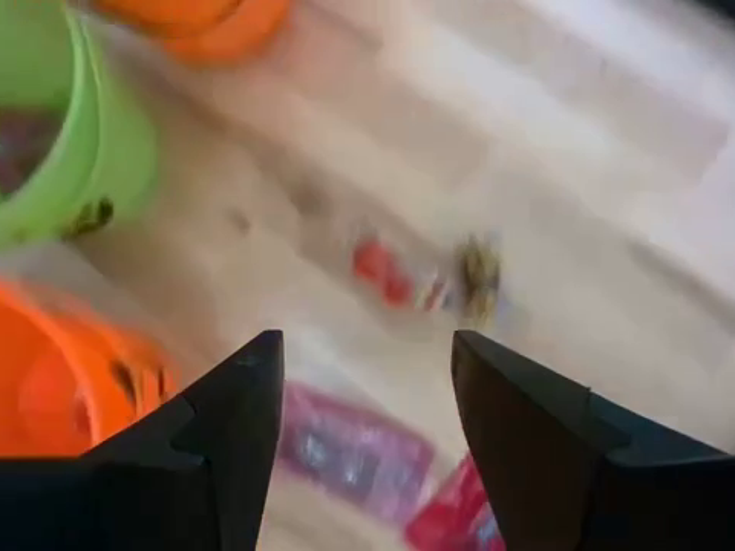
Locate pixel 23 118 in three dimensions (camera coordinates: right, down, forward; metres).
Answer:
(-0.231, -0.106, 0.317)

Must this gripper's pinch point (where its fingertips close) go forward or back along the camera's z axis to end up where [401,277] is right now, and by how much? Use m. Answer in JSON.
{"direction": "forward", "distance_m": 0.206}

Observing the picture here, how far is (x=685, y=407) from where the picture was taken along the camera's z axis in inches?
11.91

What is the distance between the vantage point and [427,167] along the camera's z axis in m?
0.321

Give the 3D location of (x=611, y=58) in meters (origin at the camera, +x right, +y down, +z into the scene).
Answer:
(0.153, -0.136, 0.320)

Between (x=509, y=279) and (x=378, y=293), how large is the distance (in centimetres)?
8.0

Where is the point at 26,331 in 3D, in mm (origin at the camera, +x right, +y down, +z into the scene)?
(-211, 35, 293)

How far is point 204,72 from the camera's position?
33.3 centimetres

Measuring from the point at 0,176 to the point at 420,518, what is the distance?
0.351 m

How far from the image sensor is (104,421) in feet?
0.699

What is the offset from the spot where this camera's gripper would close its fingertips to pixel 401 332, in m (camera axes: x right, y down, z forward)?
(0.018, 0.017, 0.204)

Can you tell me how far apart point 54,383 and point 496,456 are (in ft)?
1.077

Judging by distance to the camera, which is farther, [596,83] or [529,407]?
[596,83]

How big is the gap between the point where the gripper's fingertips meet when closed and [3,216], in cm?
20.1

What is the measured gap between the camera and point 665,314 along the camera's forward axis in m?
0.307

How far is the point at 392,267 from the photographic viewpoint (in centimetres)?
31.7

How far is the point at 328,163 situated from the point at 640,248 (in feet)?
0.653

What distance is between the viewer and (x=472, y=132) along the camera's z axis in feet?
1.053

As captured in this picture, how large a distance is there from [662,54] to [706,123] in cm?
5.1

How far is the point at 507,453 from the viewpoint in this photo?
0.084 metres

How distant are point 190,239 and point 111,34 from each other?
16.1 cm

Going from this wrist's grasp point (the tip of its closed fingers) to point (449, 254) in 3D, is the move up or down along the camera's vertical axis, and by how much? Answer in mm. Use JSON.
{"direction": "up", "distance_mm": 31}

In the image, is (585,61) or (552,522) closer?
(552,522)

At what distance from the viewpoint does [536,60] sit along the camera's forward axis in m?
0.322

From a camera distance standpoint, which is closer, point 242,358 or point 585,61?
point 242,358
